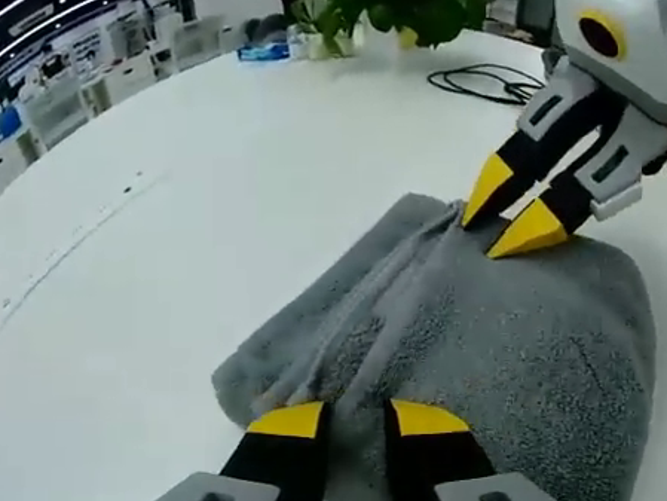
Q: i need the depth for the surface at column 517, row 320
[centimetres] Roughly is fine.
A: Around 13 cm
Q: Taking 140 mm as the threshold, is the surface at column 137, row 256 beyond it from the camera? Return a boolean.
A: True
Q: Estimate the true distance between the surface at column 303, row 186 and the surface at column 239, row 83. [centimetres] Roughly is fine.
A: Around 41 cm
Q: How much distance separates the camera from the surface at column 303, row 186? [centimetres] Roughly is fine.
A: Around 26 cm
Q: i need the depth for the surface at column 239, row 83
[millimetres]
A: Around 532 mm
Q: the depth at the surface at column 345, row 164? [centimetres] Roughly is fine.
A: Around 28 cm
